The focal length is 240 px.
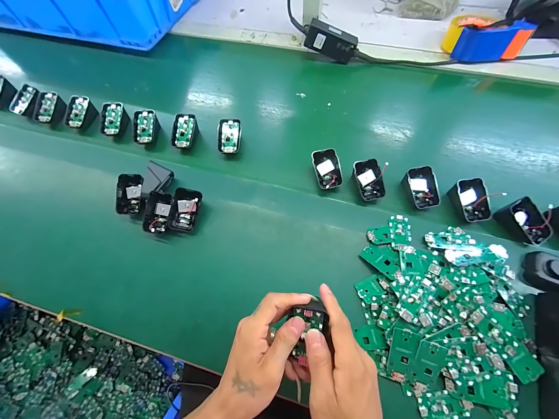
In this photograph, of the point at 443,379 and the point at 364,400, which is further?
the point at 443,379

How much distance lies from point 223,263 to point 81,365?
605mm

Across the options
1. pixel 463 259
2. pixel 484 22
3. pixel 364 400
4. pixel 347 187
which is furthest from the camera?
pixel 484 22

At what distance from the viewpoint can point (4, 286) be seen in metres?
0.410

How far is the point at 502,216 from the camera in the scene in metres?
0.399

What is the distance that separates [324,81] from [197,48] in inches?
15.59

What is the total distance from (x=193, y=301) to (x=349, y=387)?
0.255m

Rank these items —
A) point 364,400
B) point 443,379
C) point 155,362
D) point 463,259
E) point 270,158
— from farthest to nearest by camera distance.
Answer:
point 155,362 → point 270,158 → point 463,259 → point 443,379 → point 364,400

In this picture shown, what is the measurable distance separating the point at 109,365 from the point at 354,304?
0.714m

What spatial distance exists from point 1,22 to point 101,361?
1.038 m

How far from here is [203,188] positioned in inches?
17.52

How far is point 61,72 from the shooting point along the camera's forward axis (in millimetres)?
737

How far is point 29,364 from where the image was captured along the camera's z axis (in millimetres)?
635

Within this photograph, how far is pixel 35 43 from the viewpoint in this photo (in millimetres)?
763

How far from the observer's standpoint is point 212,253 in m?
0.403

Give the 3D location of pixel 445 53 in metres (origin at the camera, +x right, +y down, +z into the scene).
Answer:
(0.397, -0.374, 0.581)

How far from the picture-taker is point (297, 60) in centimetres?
61.9

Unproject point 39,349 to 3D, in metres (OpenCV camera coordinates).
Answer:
(-0.645, 0.378, 0.654)

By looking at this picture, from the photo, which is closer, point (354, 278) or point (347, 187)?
point (354, 278)

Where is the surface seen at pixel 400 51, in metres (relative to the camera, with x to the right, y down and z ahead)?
(0.297, -0.390, 0.599)

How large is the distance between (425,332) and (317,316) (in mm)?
172

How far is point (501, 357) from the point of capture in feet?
1.008
